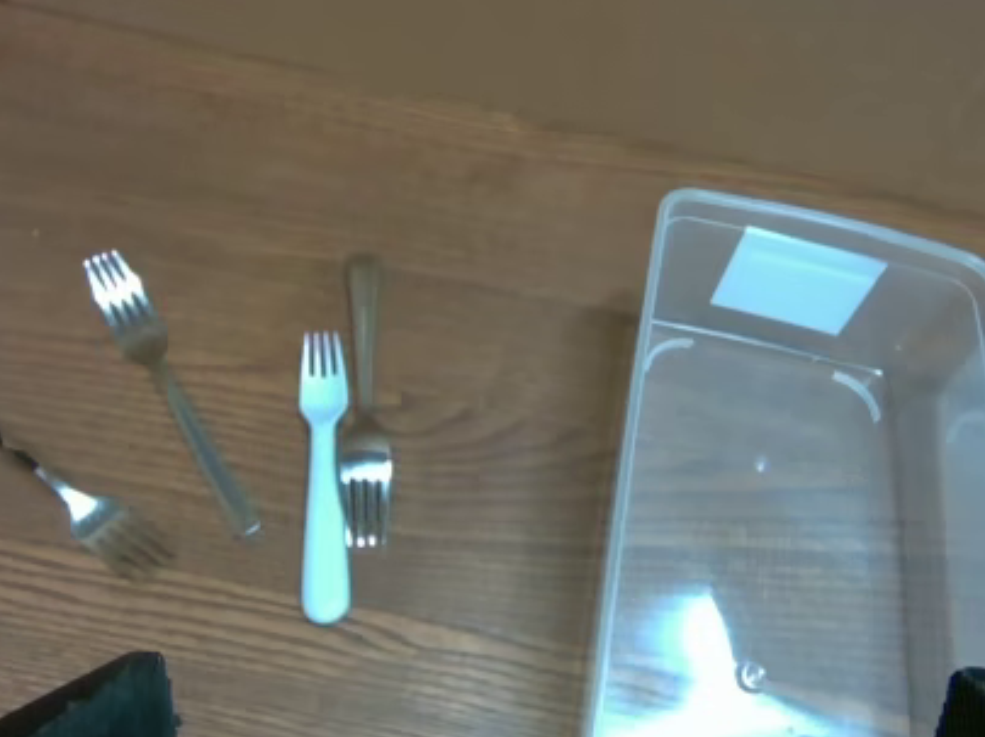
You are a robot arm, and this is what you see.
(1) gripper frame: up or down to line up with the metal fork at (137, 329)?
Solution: The gripper should go down.
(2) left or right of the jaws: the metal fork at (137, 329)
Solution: Pretty sure it's left.
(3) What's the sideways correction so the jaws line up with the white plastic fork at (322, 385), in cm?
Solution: Estimate: 12.9 cm left.
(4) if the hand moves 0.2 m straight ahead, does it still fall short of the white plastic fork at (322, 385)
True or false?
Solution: True
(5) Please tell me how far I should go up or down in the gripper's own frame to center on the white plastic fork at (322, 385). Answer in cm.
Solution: Shift 10.1 cm down.
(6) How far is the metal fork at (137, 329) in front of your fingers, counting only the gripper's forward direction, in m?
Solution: About 0.336 m, forward only.
